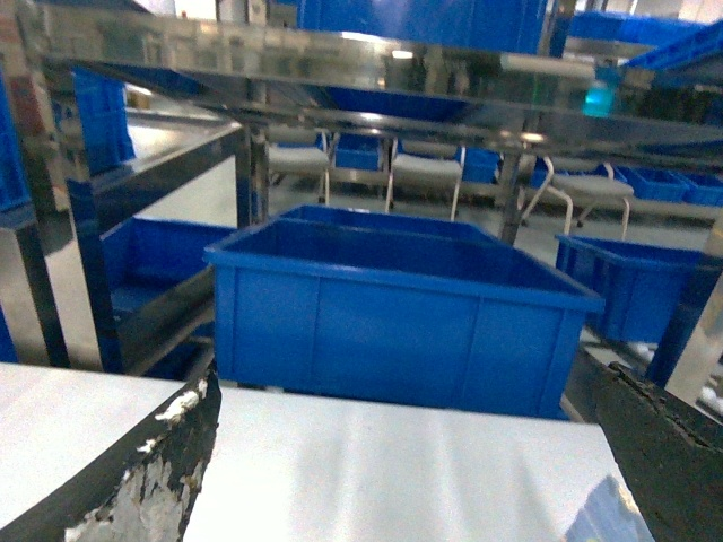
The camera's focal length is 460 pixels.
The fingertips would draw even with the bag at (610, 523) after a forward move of 6 cm.
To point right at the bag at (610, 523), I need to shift 11 cm right and 15 cm down.
